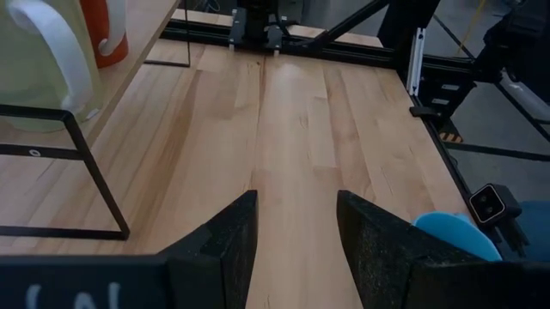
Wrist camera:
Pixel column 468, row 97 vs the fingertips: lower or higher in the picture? higher
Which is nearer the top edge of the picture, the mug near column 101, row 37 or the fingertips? the mug near column 101, row 37
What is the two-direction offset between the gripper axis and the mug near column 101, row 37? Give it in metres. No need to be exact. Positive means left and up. 0.18, 0.07
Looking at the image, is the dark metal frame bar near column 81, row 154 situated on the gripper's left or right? left
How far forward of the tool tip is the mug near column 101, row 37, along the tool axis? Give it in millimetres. 192
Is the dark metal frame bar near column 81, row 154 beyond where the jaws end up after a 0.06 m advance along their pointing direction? yes
